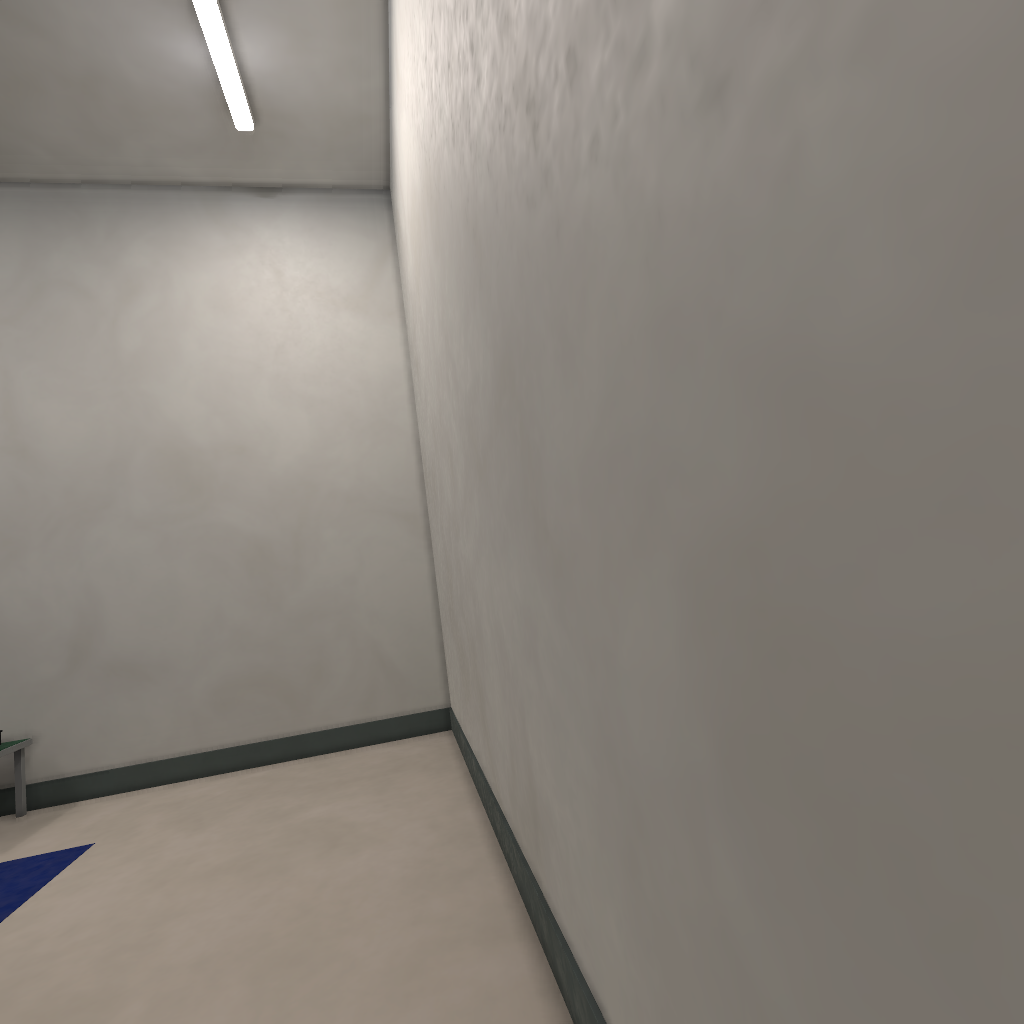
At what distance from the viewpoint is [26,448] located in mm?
2382

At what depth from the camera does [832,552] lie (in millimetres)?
258

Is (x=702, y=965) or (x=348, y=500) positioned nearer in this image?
(x=702, y=965)

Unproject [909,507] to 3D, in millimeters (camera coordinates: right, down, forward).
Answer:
(154, -2, 218)

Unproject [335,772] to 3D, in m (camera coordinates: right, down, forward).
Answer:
(-0.683, 1.008, 2.168)

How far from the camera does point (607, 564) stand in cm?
52.8

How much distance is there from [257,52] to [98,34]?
511mm

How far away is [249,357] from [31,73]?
1.176 m

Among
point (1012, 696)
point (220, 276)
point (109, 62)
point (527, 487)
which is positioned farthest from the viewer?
point (220, 276)

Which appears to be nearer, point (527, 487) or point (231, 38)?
point (527, 487)

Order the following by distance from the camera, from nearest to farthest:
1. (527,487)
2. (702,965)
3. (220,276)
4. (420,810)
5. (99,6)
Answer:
1. (702,965)
2. (527,487)
3. (420,810)
4. (99,6)
5. (220,276)

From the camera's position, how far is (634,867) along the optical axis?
543 millimetres

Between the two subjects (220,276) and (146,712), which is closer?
(146,712)

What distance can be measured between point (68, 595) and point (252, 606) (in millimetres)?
721

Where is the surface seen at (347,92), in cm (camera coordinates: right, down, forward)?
(-67.4, -172.0, 229.6)

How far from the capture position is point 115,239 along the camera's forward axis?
257.3 cm

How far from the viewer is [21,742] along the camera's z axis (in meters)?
2.155

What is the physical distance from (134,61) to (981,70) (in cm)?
285.6

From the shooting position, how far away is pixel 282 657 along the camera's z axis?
2472 mm

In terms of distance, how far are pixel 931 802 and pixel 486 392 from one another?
874 mm

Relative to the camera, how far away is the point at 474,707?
5.555ft

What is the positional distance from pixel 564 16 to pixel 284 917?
1.581m

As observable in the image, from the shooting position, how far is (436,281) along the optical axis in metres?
1.506
